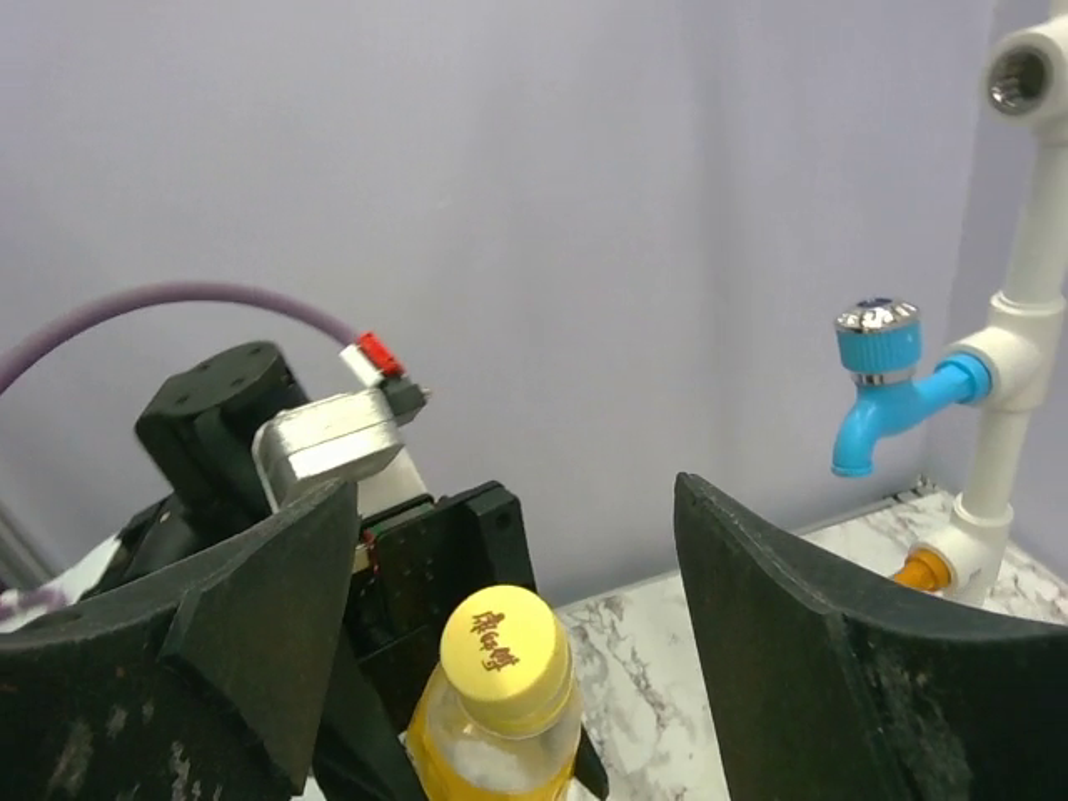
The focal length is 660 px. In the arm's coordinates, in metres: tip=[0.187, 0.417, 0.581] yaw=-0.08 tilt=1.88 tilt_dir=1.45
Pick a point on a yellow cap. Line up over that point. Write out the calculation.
Yellow cap: at (506, 651)
Where the gripper would land: (538, 607)
Error right in the picture ~ -0.008 m
Error up in the picture ~ -0.011 m
Picture right, in the arm's axes = (cos(yaw), sin(yaw)) = (cos(-0.08), sin(-0.08)) = (0.997, -0.080)
Picture up, in the arm's axes = (-sin(yaw), cos(yaw)) = (0.080, 0.997)
Move = error right * picture right + error up * picture up = -0.008 * (0.997, -0.080) + (-0.011) * (0.080, 0.997) = (-0.009, -0.010) m
New position = tip + move = (0.187, 0.417) + (-0.009, -0.010) = (0.178, 0.407) m
Length of the move = sqrt((-0.009)**2 + (-0.010)**2) = 0.013 m
Lined up to begin with (within 0.02 m)? 0.013 < 0.02, so yes
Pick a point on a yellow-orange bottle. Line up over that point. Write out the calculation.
Yellow-orange bottle: at (494, 730)
Where the gripper would land: (538, 607)
Error right in the picture ~ -0.015 m
Error up in the picture ~ -0.017 m
Picture right, in the arm's axes = (cos(yaw), sin(yaw)) = (cos(-0.08), sin(-0.08)) = (0.997, -0.080)
Picture up, in the arm's axes = (-sin(yaw), cos(yaw)) = (0.080, 0.997)
Move = error right * picture right + error up * picture up = -0.015 * (0.997, -0.080) + (-0.017) * (0.080, 0.997) = (-0.016, -0.016) m
New position = tip + move = (0.187, 0.417) + (-0.016, -0.016) = (0.171, 0.401) m
Length of the move = sqrt((-0.016)**2 + (-0.016)**2) = 0.023 m
Lined up to begin with (within 0.02 m)? 0.023 >= 0.02, so no
